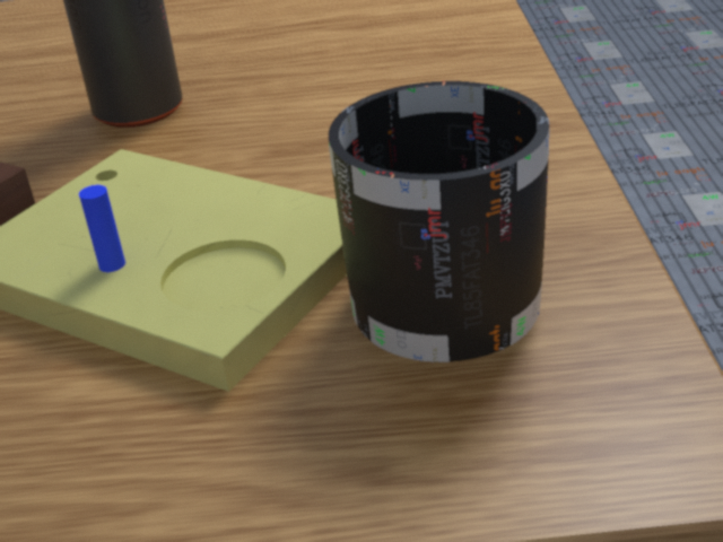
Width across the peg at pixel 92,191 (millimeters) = 11 millimetres
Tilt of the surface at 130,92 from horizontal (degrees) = 90°
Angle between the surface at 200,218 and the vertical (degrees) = 90°
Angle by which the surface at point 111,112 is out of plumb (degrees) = 0°
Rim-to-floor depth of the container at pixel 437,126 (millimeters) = 72 millimetres
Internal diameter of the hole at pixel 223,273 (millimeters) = 51 millimetres
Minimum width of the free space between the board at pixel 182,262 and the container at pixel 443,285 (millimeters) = 9 millimetres
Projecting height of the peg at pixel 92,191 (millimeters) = 35 millimetres
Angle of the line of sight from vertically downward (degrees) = 56°
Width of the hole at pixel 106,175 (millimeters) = 11 millimetres
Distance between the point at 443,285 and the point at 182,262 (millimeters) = 127 millimetres
